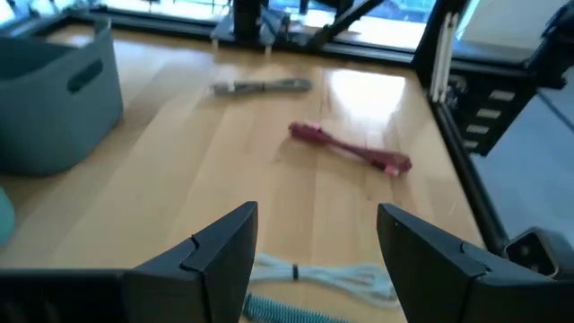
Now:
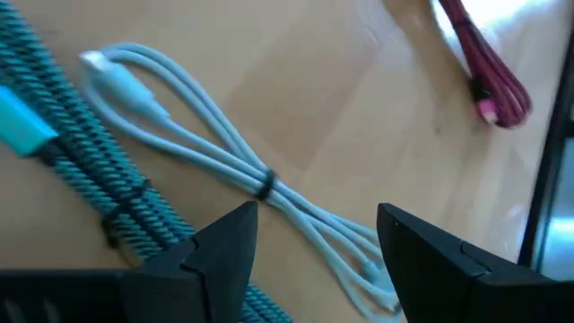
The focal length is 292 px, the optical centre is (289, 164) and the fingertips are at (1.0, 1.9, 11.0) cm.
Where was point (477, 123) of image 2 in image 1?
[391, 180]
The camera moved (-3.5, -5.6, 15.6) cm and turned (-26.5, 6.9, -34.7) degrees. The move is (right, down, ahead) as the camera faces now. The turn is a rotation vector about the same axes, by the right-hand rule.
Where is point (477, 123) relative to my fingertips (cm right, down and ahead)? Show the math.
Same point in image 1: (391, 180)
Lens distortion: small
Corrected for the turn = (391, 180) rotated by (26.5, -6.9, 34.7) degrees = (371, 96)
Parallax in x = 371 − 477 = -106 px
Pixels from centre = 371 − 289 = 82 px
Depth = (focal length × move right − pixels from centre × move ahead) ÷ parallax = (292 × (-3.5) − 82 × 15.6) ÷ (-106) = (-1022 − 1279.2) ÷ (-106) = -2301.2 ÷ (-106) = 21.7 cm
Right of the camera ≈ 14.2 cm
Down from the camera ≈ -3.1 cm
From the fingertips = (right, down, depth) − fingertips = (14.2, -3.1, 21.7) − (1.0, 1.9, 11.0) = (13.2, -5.0, 10.7) cm
Between the fingers? no
